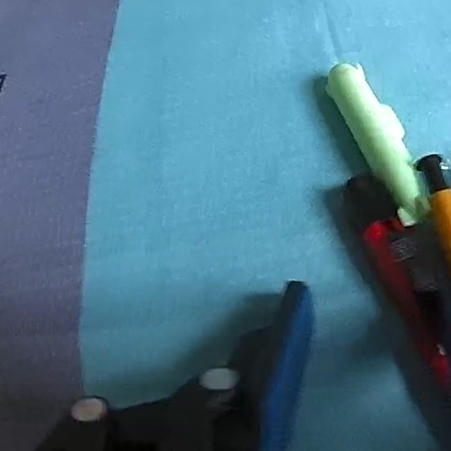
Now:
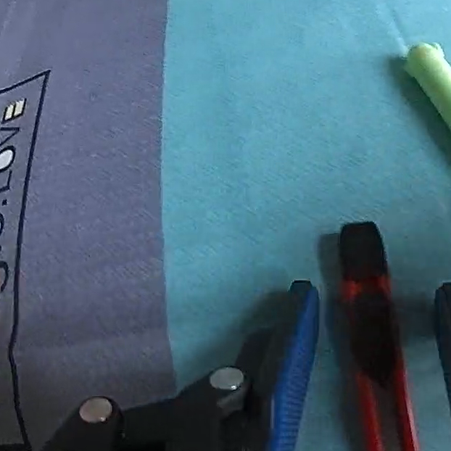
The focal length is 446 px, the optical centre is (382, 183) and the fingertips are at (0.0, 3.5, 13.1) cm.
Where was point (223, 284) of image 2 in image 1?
[135, 295]
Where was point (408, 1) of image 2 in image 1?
[350, 14]
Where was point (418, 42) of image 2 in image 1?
[343, 60]
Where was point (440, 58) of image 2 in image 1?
[359, 79]
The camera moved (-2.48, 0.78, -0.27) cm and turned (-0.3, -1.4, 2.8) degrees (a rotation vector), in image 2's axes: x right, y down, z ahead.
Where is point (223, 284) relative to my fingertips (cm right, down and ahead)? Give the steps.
Same point in image 1: (135, 295)
Lens distortion: too large to triangulate
Depth by eye ≈ 12.5 cm
Right of the camera ≈ -4.8 cm
Down from the camera ≈ 3.0 cm
Offset = (right, down, depth) − fingertips = (-4.8, 3.0, 12.5) − (0.0, 3.5, 13.1) = (-4.8, -0.5, -0.6) cm
Between the fingers? maybe
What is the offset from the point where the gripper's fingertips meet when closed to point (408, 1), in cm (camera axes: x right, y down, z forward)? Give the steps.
Same point in image 1: (350, 14)
Lens distortion: too large to triangulate
Depth by eye ≈ 19.0 cm
Right of the camera ≈ 1.2 cm
Down from the camera ≈ -8.3 cm
Offset = (right, down, depth) − fingertips = (1.2, -8.3, 19.0) − (0.0, 3.5, 13.1) = (1.2, -11.8, 5.9) cm
Between the fingers? no
